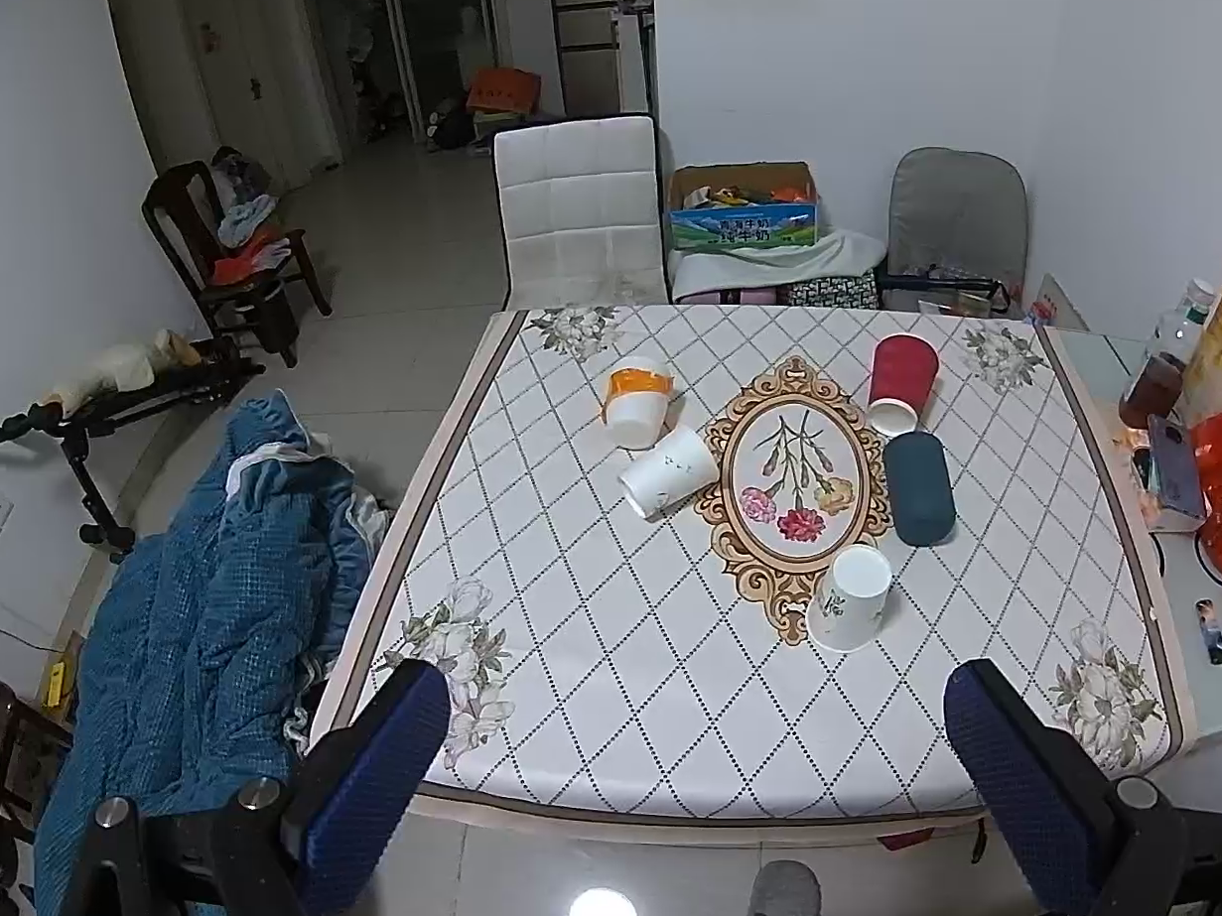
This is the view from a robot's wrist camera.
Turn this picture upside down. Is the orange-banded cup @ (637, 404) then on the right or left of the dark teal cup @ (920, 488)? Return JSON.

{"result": "right"}

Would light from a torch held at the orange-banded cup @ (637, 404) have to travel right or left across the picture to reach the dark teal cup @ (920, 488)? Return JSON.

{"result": "right"}

